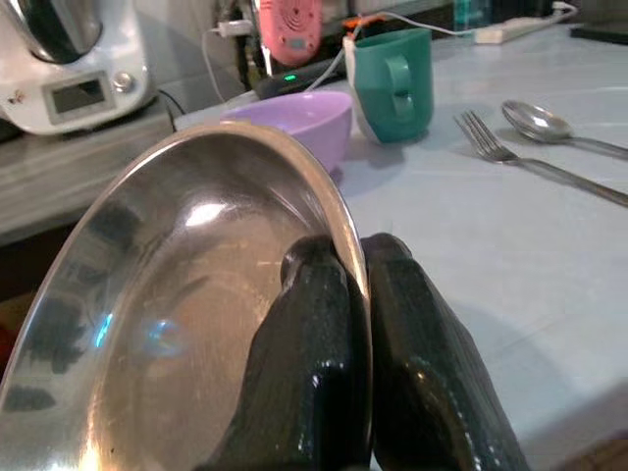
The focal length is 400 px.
- distance camera pixel (334, 272)
Use a full sentence.
- The distance between the lens and pixel (334, 272) is 7.3cm.
- How far is pixel (266, 202) from where the picture was taken? Use a full sentence.
- From the lens, pixel (266, 202) is about 14.3cm away.
- Would pixel (193, 181) be more than 10cm from the camera in this shot?
- Yes.
- Pixel (559, 201) or pixel (163, 144), which one's closer? Use a full sentence.
- In the depth comparison of pixel (163, 144) and pixel (559, 201), the closer one is pixel (163, 144).
